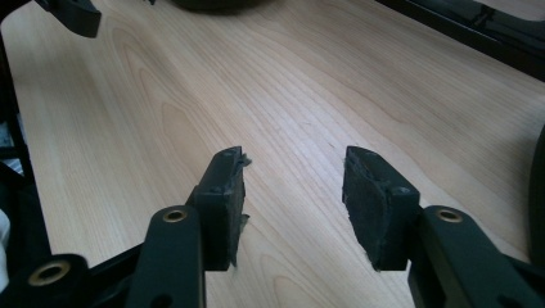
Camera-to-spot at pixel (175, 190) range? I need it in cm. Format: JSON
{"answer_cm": 20.5}

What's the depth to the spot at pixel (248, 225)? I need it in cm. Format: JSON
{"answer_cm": 18.2}

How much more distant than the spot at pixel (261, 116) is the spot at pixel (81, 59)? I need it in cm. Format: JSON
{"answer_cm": 8.3}

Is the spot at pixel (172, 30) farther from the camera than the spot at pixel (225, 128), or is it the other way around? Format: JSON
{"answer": "spot at pixel (172, 30)"}

